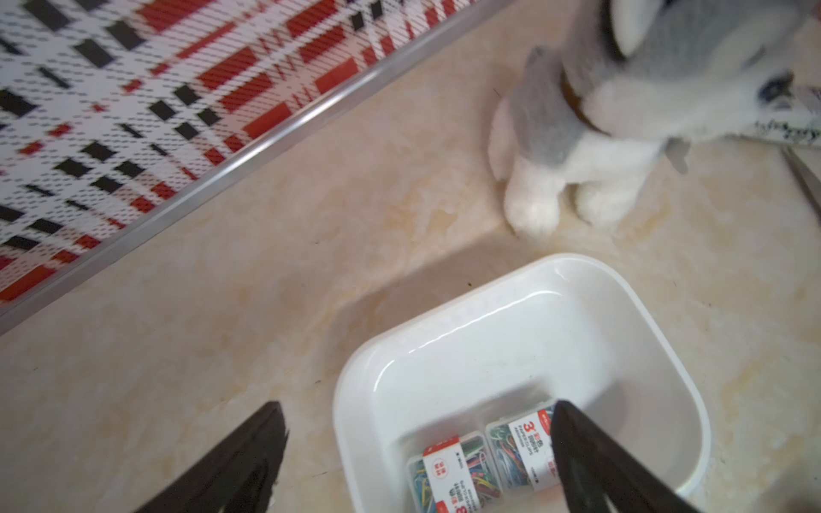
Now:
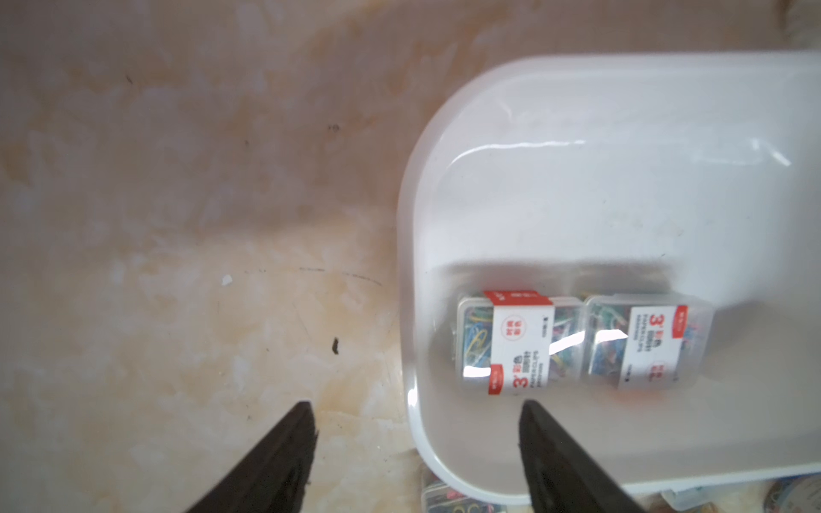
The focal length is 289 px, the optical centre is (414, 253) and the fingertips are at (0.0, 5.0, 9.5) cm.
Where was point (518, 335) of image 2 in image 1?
[445, 473]
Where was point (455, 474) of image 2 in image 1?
out of view
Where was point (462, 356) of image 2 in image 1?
[419, 504]
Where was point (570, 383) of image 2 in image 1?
[503, 499]
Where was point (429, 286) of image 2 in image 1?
[390, 458]
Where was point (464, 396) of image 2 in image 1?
out of view
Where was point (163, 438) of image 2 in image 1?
out of view
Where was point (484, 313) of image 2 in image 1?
[421, 465]
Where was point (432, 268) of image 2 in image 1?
[389, 445]
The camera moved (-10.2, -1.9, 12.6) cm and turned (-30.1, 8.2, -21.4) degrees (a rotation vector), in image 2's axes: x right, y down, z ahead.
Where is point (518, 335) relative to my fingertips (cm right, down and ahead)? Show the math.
Same point in image 1: (445, 473)
Lens distortion: small
Corrected for the turn = (445, 473) rotated by (30.1, -8.2, 21.4) degrees = (360, 283)
Shift in x = 360 - 518 = -158 px
Pixels from centre = 360 - 414 = -54 px
Depth = (focal length * move right - pixels from centre * move ahead) / shift = (289 * (-10.2) - (-54) * 12.6) / (-158) = (-2947.8 - (-680.4)) / (-158) = -2267.4 / (-158) = 14.4 cm
Right of the camera ≈ 5.2 cm
Down from the camera ≈ 3.8 cm
Offset = (right, down, depth) - fingertips = (5.2, 3.8, 14.4) - (0.0, 5.0, 9.5) = (5.2, -1.2, 4.9) cm
If I closed now, would that point be between the fingertips? no
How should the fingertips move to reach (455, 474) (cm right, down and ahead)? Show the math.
Same point in image 1: out of view, so can't triangulate
Depth by eye ≈ 12.3 cm
Right of the camera ≈ 1.7 cm
Down from the camera ≈ 8.8 cm
Offset = (right, down, depth) - fingertips = (1.7, 8.8, 12.3) - (0.0, 5.0, 9.5) = (1.7, 3.8, 2.8) cm
If I closed now, would that point be between the fingertips? no
